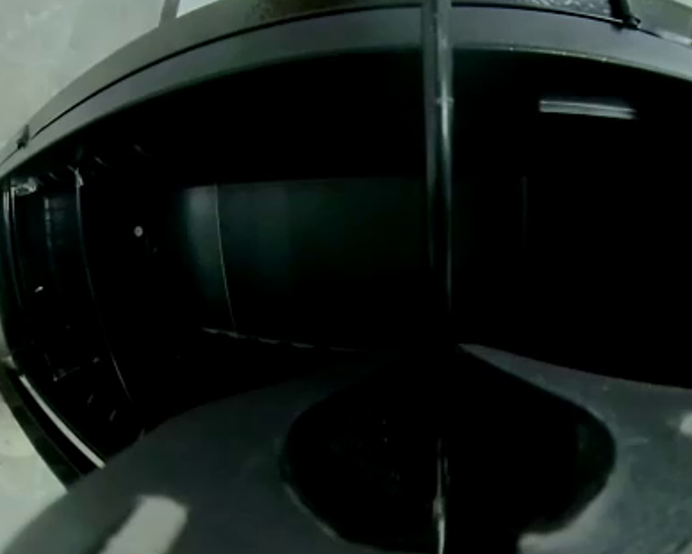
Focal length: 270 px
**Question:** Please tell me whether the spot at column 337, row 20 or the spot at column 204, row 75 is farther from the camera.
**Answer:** the spot at column 204, row 75

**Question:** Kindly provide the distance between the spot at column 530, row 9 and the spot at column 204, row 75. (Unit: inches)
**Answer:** 4.4 inches

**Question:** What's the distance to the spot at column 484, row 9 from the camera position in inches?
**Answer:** 1.7 inches

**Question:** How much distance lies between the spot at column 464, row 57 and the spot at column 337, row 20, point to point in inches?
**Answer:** 1.6 inches

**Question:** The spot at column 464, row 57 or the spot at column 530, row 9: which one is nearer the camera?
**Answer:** the spot at column 530, row 9

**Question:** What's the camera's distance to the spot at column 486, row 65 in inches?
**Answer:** 2.5 inches

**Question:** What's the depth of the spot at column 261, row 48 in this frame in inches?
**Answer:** 2.7 inches

